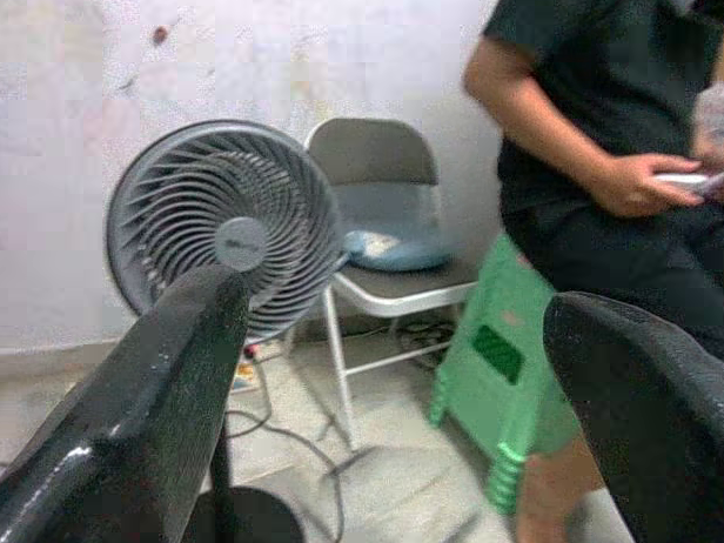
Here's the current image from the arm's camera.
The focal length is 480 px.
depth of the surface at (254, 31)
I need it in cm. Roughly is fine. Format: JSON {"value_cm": 109}
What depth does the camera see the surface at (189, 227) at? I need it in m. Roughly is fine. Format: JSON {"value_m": 0.51}
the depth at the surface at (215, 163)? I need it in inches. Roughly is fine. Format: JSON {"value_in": 20}
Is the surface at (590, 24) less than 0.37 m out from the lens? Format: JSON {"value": false}
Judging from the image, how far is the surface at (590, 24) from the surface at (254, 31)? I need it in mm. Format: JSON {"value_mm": 724}
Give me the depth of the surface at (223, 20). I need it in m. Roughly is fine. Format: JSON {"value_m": 1.06}
